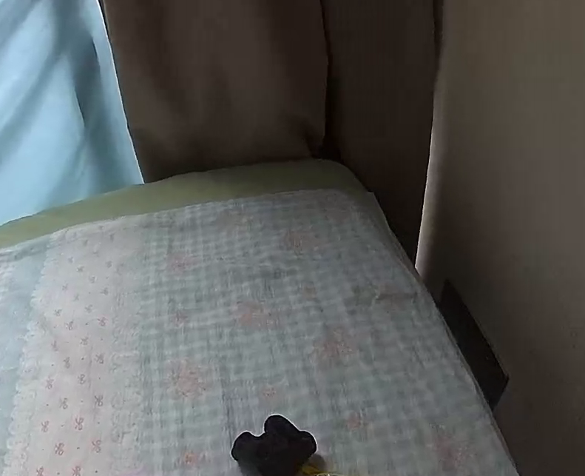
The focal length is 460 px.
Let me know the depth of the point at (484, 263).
710 mm.
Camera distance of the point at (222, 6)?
674 mm.
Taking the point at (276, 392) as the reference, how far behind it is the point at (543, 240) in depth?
88 mm.
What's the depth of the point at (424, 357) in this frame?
478 mm.
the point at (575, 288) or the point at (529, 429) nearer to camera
The point at (575, 288).
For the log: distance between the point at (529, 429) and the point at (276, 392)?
417 mm.
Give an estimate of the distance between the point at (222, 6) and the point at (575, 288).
654 mm.
